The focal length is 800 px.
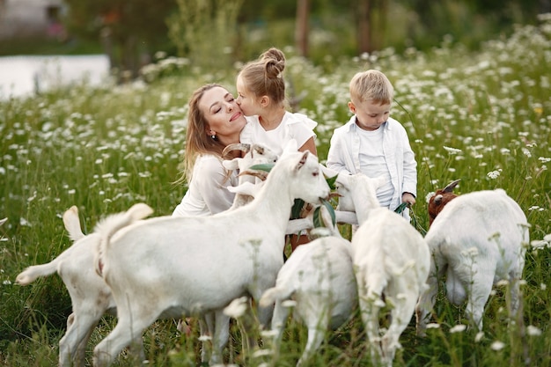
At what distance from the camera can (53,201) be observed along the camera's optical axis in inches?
258

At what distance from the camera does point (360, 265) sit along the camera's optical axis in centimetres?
373

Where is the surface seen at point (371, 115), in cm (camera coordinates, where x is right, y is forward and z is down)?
(59, 491, -42)

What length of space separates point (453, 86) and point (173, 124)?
3654 millimetres

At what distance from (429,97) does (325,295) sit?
4.57 m

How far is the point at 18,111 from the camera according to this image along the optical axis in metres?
9.76

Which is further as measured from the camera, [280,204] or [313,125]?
[313,125]

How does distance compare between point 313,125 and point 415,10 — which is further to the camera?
point 415,10

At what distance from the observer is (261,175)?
4543 mm

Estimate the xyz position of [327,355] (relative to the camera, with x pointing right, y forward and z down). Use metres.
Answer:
(0.25, 3.76, 0.81)

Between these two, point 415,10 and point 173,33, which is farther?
point 415,10

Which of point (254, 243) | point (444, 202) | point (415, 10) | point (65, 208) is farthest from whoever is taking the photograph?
point (415, 10)

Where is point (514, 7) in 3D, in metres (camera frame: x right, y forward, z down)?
(6.07, 20.27, -4.47)

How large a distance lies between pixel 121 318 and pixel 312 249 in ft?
3.18

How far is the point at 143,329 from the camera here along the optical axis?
3.79 metres

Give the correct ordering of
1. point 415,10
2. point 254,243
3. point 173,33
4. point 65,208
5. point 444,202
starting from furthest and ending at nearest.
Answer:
point 415,10 → point 173,33 → point 65,208 → point 444,202 → point 254,243

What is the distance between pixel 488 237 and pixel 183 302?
1549 mm

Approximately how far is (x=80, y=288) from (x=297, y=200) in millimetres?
1309

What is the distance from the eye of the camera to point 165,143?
764cm

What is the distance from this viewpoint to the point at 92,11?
18.2 meters

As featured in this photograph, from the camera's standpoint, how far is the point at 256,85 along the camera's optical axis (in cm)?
521

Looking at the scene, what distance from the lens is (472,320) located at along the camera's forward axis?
3920 mm

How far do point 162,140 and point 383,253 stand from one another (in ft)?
13.0
